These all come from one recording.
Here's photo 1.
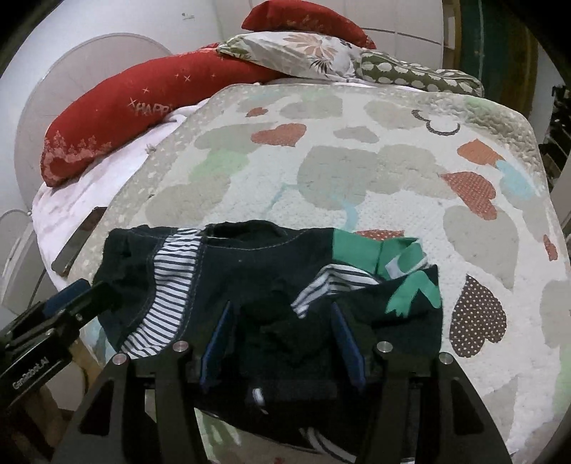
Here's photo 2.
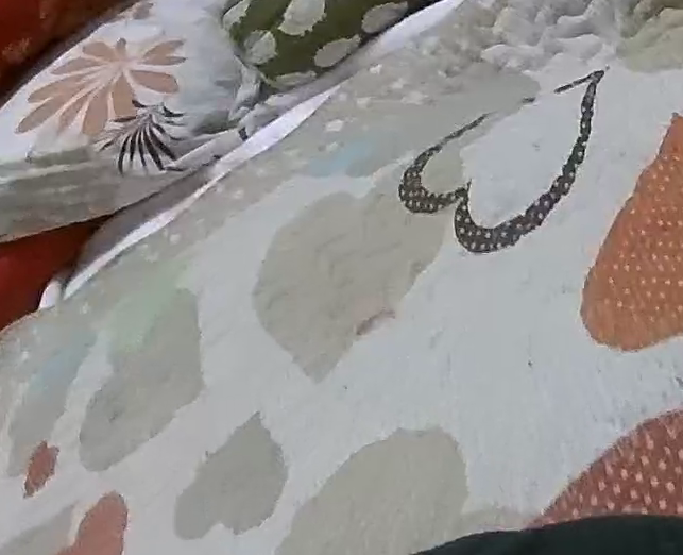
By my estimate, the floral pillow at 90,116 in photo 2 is 23 in from the camera.
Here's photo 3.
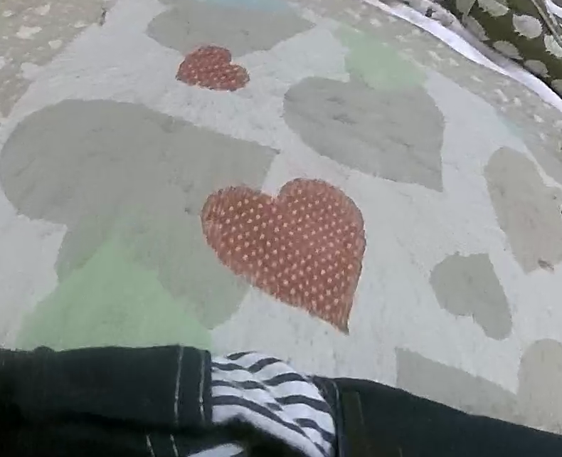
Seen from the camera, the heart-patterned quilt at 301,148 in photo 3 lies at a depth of 10 in.
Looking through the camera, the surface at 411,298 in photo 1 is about 4 in away.
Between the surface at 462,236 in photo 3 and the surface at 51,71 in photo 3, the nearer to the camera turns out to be the surface at 51,71 in photo 3.
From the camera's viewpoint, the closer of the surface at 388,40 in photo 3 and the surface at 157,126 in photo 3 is the surface at 157,126 in photo 3.
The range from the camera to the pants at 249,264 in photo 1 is 7 in.
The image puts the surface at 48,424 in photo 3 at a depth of 4 in.
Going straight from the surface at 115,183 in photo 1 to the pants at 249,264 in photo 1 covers 16 in.
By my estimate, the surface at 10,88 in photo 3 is 8 in from the camera.
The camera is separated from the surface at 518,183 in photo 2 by 11 in.
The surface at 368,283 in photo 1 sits 5 in from the camera.
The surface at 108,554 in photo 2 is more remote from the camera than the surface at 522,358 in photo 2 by 3 in.
